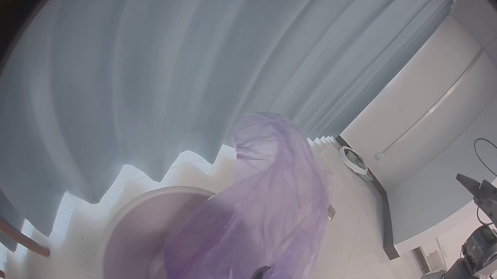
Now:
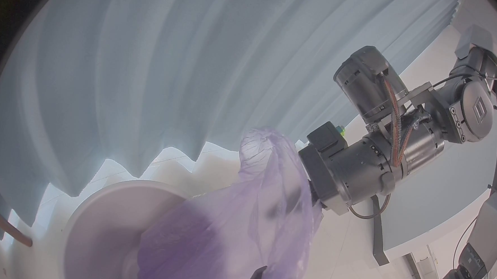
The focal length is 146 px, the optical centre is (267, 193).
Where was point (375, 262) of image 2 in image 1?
[386, 256]
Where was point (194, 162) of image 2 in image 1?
[211, 165]
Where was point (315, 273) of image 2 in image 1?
[329, 267]
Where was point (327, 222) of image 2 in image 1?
[339, 218]
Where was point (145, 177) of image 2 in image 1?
[164, 181]
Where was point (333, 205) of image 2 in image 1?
moved
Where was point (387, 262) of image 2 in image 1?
[397, 256]
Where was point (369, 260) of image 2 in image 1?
[380, 254]
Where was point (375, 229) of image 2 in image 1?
[384, 224]
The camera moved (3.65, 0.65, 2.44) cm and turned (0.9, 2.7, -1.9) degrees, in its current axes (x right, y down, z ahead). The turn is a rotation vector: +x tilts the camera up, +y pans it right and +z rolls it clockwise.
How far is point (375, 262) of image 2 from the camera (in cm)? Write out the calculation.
Same point in image 1: (386, 256)
Lens distortion: too large to triangulate
Depth ≈ 94.4 cm
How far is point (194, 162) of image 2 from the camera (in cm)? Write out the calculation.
Same point in image 1: (211, 165)
Lens distortion: too large to triangulate
Depth ≈ 58.2 cm
